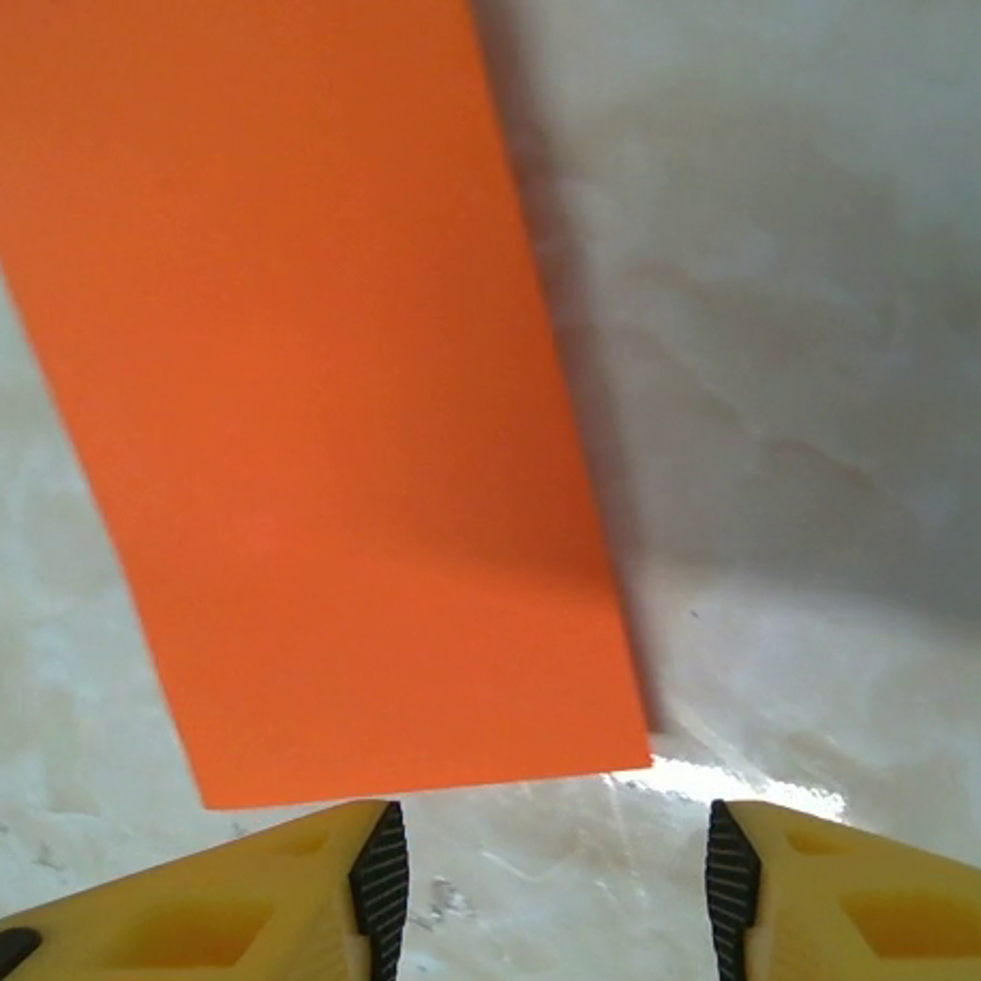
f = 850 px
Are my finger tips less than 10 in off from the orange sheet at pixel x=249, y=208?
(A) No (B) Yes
B
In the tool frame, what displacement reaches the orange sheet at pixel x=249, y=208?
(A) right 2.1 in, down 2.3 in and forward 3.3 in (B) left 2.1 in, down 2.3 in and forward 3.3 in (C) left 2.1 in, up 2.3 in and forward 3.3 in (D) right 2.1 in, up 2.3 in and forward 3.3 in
C
